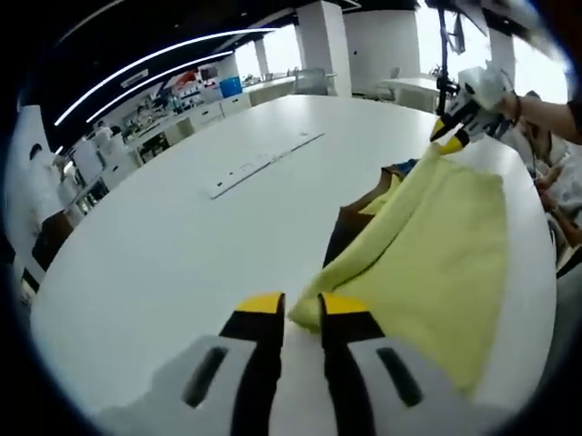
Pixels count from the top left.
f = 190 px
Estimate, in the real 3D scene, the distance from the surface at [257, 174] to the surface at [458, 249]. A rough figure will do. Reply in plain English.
It's about 33 cm.

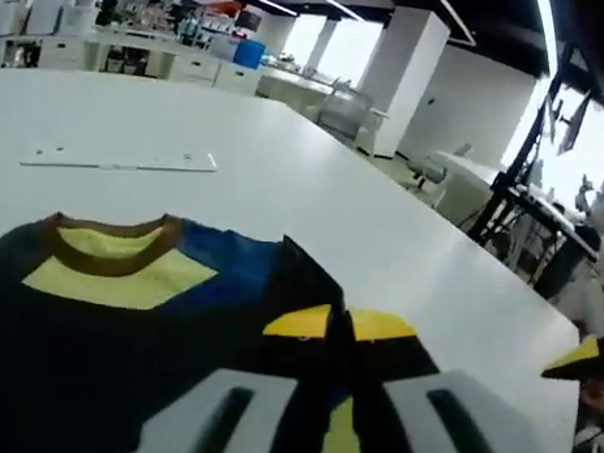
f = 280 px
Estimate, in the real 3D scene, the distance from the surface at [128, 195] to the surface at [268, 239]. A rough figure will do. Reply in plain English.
It's about 16 cm.

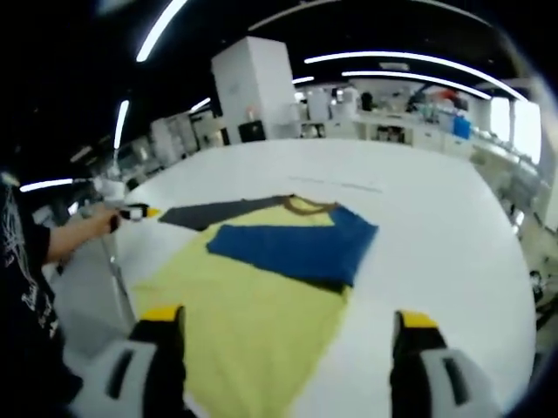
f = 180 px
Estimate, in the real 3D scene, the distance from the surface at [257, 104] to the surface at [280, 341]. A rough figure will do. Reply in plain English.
It's about 308 cm.

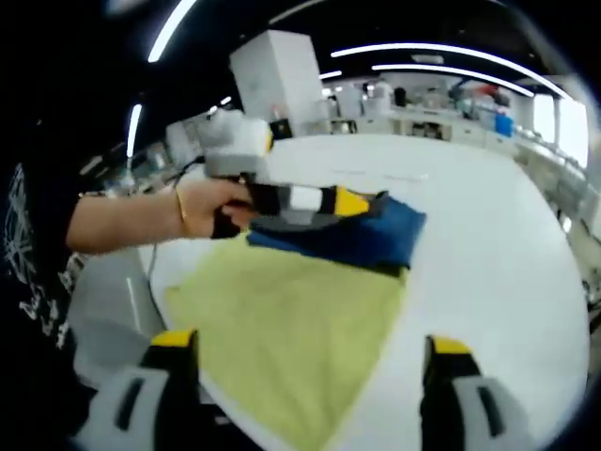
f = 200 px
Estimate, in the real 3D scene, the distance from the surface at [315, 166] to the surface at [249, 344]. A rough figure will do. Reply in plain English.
It's about 60 cm.

